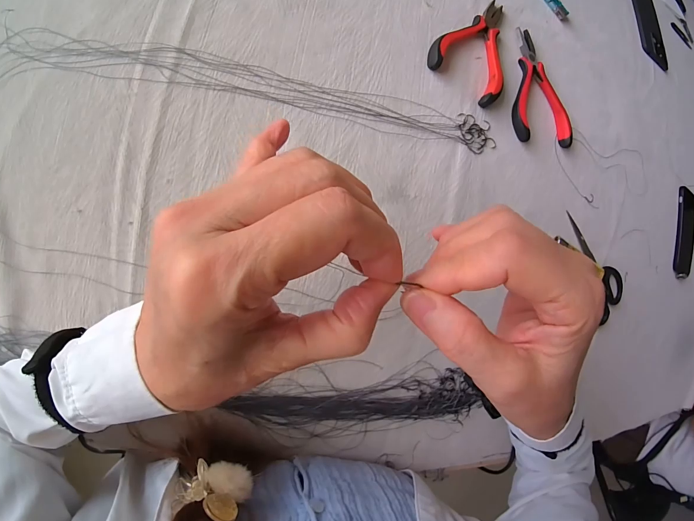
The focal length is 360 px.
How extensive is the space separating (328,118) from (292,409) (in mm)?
219

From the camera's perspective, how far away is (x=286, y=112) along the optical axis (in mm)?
238

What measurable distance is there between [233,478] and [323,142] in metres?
0.226

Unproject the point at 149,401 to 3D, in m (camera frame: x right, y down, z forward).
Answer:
(-0.077, 0.055, 0.119)

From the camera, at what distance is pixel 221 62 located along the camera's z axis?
0.224m

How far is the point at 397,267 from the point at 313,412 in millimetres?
192

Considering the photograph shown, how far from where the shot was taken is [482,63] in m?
0.270

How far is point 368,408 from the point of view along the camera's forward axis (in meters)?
0.275

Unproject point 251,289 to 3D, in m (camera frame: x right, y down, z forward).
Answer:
(-0.024, 0.007, 0.089)

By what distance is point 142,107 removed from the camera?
214 millimetres

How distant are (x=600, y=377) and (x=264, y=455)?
392 mm

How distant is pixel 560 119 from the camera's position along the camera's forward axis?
11.30 inches

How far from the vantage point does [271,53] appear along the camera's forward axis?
232 millimetres

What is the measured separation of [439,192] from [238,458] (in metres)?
0.267

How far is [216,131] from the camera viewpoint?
231 mm

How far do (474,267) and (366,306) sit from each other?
0.128 ft

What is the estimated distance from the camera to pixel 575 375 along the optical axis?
4.90 inches

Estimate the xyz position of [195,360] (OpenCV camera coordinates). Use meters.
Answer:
(-0.048, 0.031, 0.104)
